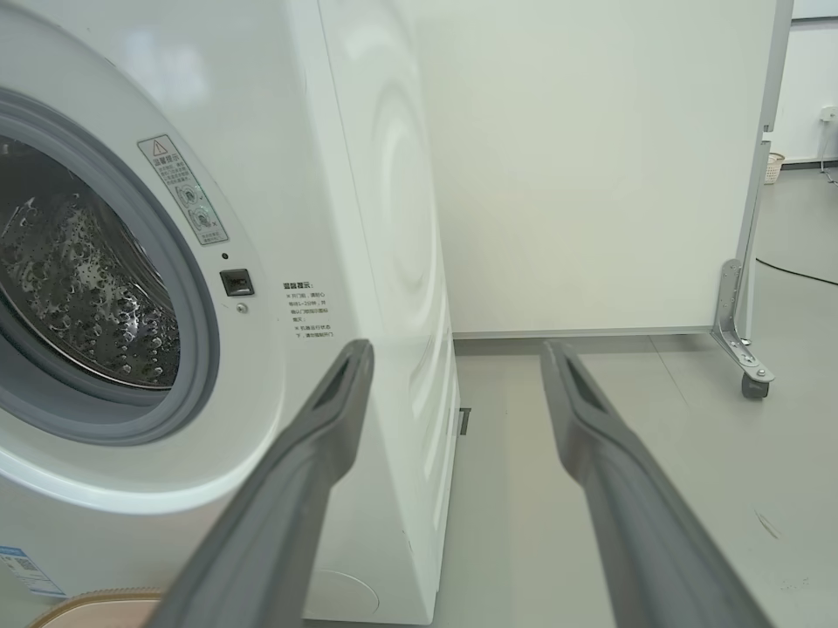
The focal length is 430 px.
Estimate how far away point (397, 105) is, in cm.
45.8
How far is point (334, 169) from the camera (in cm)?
28.7
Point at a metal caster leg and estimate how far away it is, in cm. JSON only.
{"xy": [756, 373], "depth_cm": 82.2}
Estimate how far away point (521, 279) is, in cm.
96.0
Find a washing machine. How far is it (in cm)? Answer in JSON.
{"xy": [158, 203], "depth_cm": 31.6}
